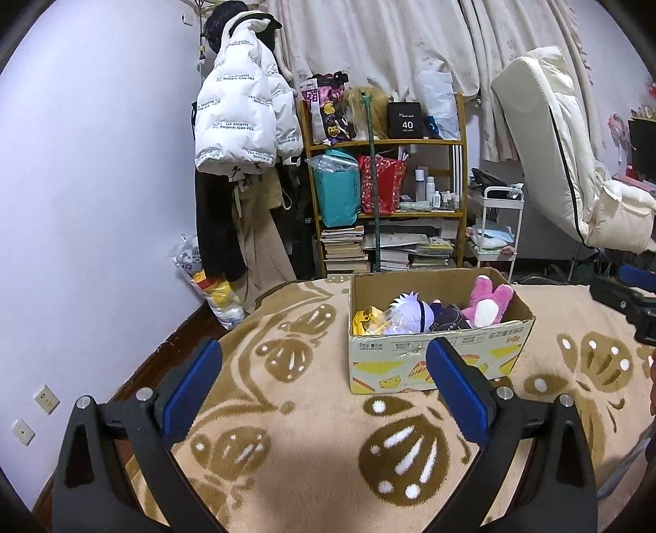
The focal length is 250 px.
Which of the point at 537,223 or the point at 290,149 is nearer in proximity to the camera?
the point at 290,149

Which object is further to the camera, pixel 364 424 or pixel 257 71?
pixel 257 71

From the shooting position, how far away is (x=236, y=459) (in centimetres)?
23.8

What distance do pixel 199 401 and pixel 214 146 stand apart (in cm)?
75.1

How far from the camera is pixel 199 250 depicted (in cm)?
99.0

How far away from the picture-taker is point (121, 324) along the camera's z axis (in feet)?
2.510

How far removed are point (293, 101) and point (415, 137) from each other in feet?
1.720

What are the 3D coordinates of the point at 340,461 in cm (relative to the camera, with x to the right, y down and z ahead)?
(1.9, 22.3, 22.9)

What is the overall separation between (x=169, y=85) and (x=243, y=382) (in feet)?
4.440

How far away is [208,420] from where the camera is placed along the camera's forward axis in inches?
11.48

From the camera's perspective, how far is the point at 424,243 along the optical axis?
1.122m

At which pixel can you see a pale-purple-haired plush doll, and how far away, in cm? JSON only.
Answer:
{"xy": [410, 313], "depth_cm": 36.3}

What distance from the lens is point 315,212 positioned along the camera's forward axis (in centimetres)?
111.7

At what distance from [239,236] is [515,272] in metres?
1.567

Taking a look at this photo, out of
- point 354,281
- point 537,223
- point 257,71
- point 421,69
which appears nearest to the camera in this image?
point 354,281

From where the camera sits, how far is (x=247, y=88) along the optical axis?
2.197 feet

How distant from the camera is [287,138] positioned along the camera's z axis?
882mm

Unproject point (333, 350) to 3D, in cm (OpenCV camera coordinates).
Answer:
(1.5, 13.7, 40.4)
